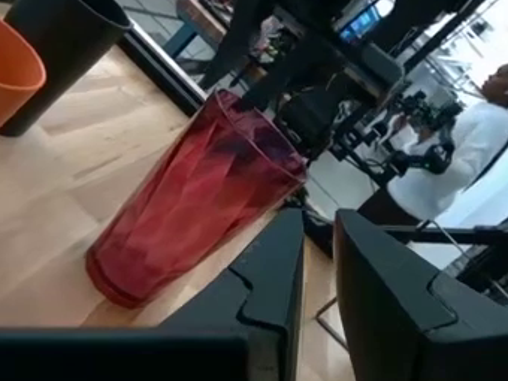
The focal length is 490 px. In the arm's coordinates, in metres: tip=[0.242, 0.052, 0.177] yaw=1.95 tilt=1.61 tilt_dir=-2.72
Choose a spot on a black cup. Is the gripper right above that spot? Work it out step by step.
Black cup: at (69, 18)
Where the gripper would land: below the image
Offset right in the image ≈ -0.143 m
Offset up in the image ≈ 0.251 m
Image right, in the arm's axes = (cos(yaw), sin(yaw)) = (cos(1.95), sin(1.95)) = (-0.370, 0.929)
Image up, in the arm's axes = (-sin(yaw), cos(yaw)) = (-0.929, -0.370)
Move = offset right · image right + offset up · image up = -0.143 · (-0.370, 0.929) + 0.251 · (-0.929, -0.370) = (-0.180, -0.226) m
Target = tip + move = (0.242, 0.052) + (-0.180, -0.226) = (0.062, -0.174) m
Length of the move = √((-0.180)² + (-0.226)²) = 0.289 m
Lined up (within 0.02 m)? 0.289 ≥ 0.02, so no
